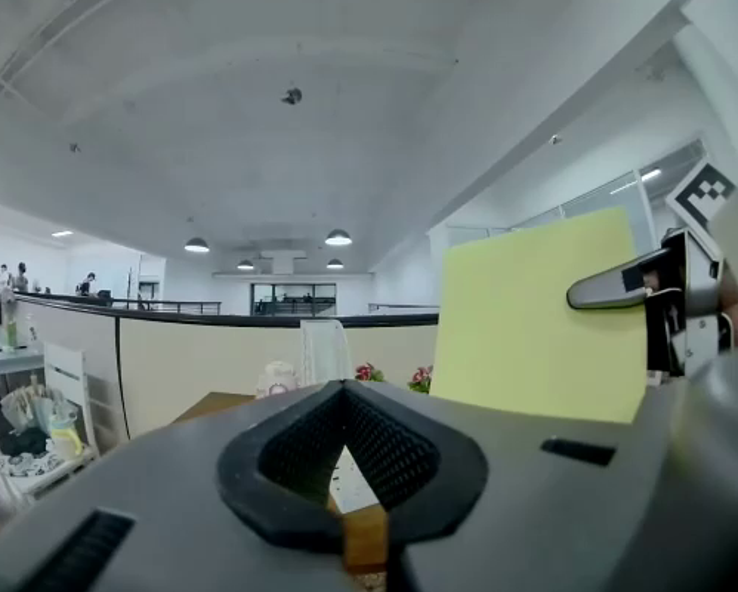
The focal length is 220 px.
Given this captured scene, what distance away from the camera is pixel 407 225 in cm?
349.7

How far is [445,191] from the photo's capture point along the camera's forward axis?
7.463 feet

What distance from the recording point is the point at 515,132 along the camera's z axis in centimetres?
121.3

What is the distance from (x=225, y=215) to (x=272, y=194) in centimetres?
155.4

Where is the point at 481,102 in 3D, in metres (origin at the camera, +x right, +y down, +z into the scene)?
(1.042, -1.616, 1.437)

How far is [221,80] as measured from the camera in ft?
4.657

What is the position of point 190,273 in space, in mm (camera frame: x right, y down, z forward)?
(-5116, -532, 5193)

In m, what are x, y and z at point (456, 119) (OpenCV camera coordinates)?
(0.956, -1.761, 1.821)

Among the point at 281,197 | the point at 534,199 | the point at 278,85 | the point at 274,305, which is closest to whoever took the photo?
the point at 278,85

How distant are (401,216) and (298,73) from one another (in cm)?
267.4

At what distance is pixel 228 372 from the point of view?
2.320 feet

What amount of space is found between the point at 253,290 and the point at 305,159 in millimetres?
4386

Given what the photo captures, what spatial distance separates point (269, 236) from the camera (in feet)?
18.469

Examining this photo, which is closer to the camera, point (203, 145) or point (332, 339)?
point (332, 339)

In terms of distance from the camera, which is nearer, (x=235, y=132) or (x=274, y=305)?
(x=235, y=132)

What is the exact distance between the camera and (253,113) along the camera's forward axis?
1986 millimetres

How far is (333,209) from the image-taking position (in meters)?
4.689

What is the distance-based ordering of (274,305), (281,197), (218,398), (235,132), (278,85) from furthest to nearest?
(274,305), (281,197), (235,132), (278,85), (218,398)

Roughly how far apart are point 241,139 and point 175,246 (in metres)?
4.111

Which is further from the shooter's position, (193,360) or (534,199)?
(534,199)

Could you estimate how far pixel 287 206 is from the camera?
4.347 meters

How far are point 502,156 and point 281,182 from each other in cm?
354.6

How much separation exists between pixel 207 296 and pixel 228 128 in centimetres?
505.6
